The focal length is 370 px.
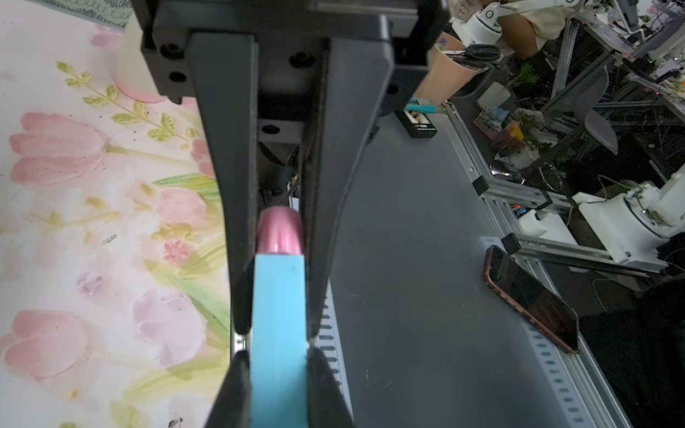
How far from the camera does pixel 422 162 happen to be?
29.83 inches

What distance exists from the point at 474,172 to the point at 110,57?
0.73 m

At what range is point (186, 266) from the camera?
397mm

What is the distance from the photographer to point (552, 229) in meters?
0.88

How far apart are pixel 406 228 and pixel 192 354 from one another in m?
0.38

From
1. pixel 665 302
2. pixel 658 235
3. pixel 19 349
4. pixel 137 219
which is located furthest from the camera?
pixel 665 302

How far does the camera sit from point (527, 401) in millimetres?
571

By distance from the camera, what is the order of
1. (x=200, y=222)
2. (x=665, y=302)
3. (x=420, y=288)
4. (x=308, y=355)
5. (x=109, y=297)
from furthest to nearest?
1. (x=665, y=302)
2. (x=420, y=288)
3. (x=200, y=222)
4. (x=109, y=297)
5. (x=308, y=355)

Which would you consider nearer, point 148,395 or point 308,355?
point 308,355

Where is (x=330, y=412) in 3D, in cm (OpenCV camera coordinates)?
(-0.3, 3.6, 7.8)

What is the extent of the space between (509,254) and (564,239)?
21.2 centimetres

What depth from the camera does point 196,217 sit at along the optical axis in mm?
432

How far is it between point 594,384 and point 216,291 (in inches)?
23.46

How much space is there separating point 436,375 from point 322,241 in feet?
1.48

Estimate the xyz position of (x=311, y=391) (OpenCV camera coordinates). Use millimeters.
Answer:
(-8, 35, 85)

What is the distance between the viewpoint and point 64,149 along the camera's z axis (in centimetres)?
37.8

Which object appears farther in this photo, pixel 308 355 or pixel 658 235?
pixel 658 235

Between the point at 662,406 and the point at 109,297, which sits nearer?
the point at 109,297

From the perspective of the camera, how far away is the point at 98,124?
0.42m

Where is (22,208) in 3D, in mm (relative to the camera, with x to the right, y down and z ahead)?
(-326, -3, 327)

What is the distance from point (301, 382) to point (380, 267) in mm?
468

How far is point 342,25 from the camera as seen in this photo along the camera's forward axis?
0.351 feet

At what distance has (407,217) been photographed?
0.64m
